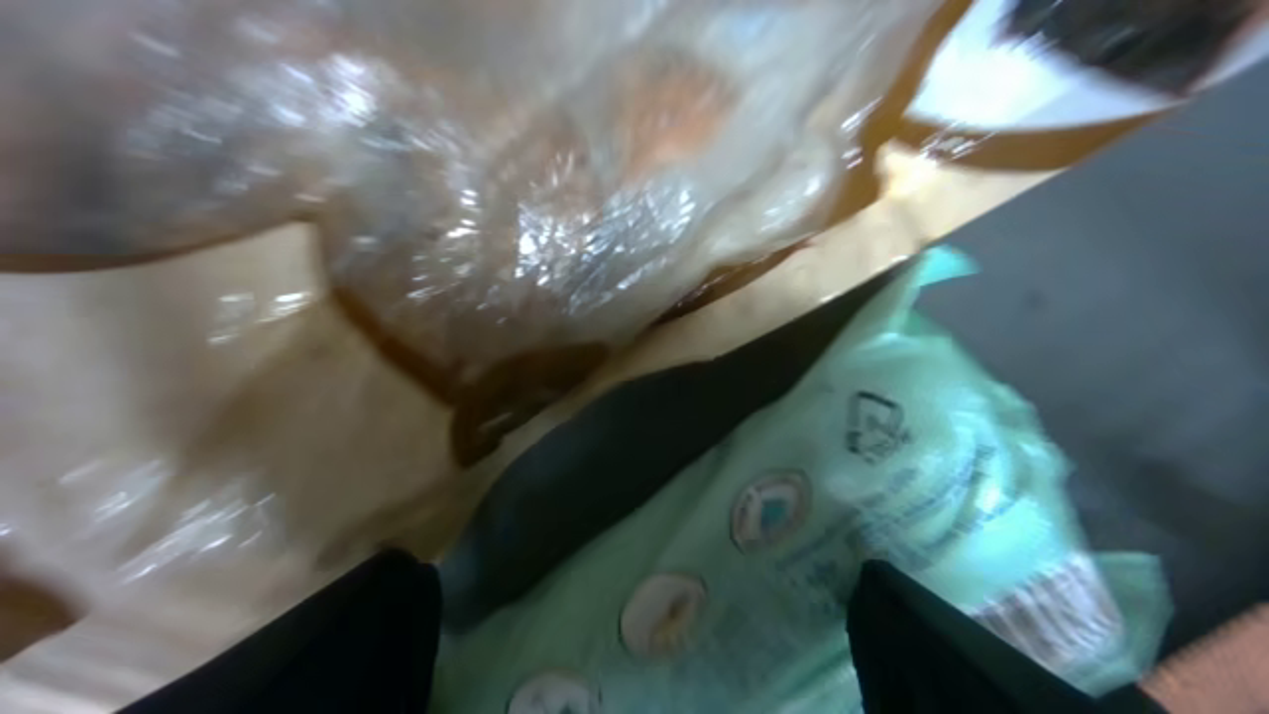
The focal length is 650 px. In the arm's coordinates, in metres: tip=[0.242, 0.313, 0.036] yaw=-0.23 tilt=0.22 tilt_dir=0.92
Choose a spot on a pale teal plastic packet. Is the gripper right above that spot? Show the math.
Pale teal plastic packet: at (897, 467)
Going straight down, the gripper lands at: (630, 586)
Offset right in the image ≈ 0.035 m
Offset up in the image ≈ 0.022 m
Image right, in the arm's axes = (cos(yaw), sin(yaw)) = (cos(-0.23), sin(-0.23)) = (0.974, -0.228)
Image up, in the arm's axes = (-sin(yaw), cos(yaw)) = (0.228, 0.974)
Move = offset right * image right + offset up * image up = 0.035 * (0.974, -0.228) + 0.022 * (0.228, 0.974) = (0.039, 0.013) m
Target = tip + move = (0.242, 0.313) + (0.039, 0.013) = (0.281, 0.326) m
Distance to move = sqrt(0.039^2 + 0.013^2) = 0.041 m
Lined up (within 0.02 m)? 0.041 >= 0.02, so no
